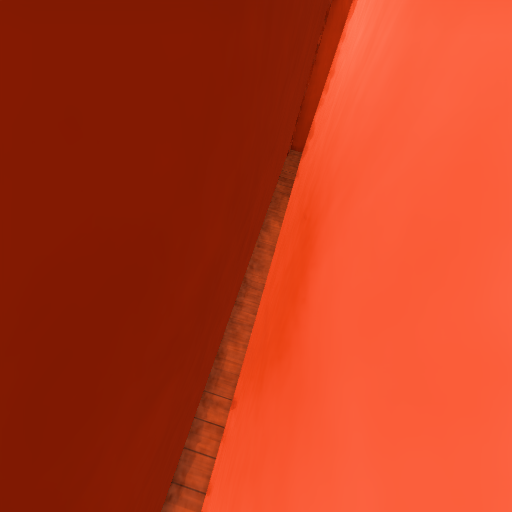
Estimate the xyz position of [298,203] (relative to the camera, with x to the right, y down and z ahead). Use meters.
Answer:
(0.239, -0.296, 1.291)

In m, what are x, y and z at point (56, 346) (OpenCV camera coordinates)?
(-0.169, 0.077, 0.195)

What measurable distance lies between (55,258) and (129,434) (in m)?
0.445

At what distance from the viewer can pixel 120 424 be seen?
0.382 meters

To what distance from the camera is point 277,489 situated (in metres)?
0.265

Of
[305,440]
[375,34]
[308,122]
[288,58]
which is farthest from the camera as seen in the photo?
[308,122]

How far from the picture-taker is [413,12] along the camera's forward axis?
30.8 centimetres

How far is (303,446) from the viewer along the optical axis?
0.757 ft

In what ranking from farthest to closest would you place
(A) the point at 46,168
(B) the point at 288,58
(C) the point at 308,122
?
(C) the point at 308,122, (B) the point at 288,58, (A) the point at 46,168

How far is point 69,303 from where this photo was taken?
19.5 centimetres

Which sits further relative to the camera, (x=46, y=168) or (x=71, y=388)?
(x=71, y=388)

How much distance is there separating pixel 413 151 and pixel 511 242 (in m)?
0.134

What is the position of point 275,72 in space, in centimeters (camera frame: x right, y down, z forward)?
(6.5, -60.9, 76.2)

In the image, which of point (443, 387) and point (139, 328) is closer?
point (443, 387)

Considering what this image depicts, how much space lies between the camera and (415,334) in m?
0.129

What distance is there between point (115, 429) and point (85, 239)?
352mm

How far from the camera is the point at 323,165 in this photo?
73.5cm

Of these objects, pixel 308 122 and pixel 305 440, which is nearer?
pixel 305 440

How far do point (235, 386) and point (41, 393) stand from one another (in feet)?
6.310

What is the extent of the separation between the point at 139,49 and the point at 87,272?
7.52 inches

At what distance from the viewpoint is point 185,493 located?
4.883ft

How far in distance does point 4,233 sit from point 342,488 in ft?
0.856

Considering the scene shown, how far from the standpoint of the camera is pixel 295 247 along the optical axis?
0.803m
